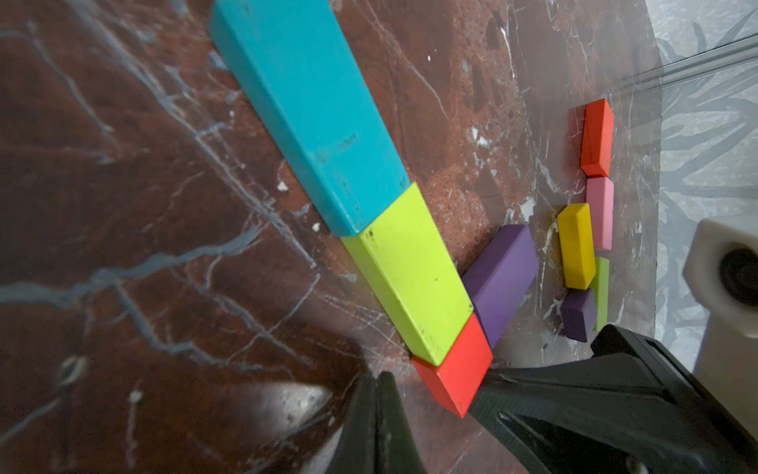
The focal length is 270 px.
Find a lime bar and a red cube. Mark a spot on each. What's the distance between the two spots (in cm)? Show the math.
Lime bar: pixel (410, 271), depth ≈ 9.1 cm
Red cube: pixel (455, 377), depth ≈ 10.7 cm
Difference across the image ≈ 4.7 cm
Depth difference = 10.7 - 9.1 = 1.6 cm
Straight-line distance = √(difference across the image² + depth difference²) = √(4.7² + 1.6²) = 5.0 cm
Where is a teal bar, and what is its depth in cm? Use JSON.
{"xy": [312, 106], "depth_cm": 7.0}
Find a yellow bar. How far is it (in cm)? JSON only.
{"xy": [576, 245], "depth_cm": 20.4}
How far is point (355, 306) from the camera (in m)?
0.095
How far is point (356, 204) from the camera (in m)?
0.078
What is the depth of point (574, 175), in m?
0.231
